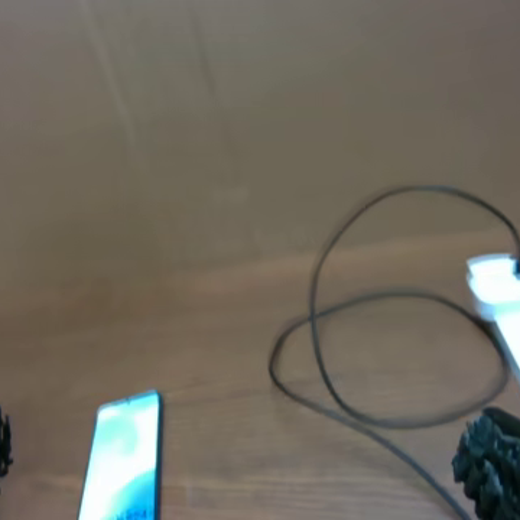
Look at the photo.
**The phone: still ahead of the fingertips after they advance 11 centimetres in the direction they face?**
Yes.

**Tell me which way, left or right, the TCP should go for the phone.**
Left.

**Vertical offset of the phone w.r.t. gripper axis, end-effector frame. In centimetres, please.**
Down by 30.0 centimetres.

